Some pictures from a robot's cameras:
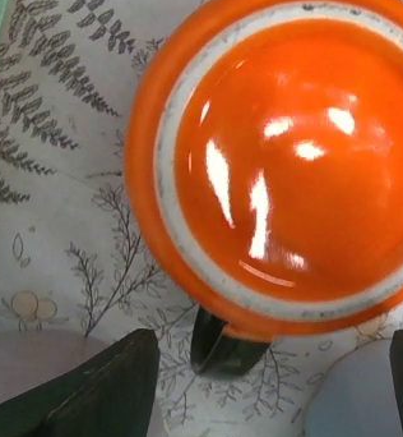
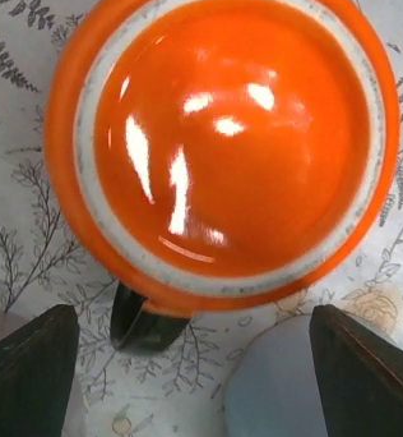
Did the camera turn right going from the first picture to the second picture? Yes.
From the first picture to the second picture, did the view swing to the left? No.
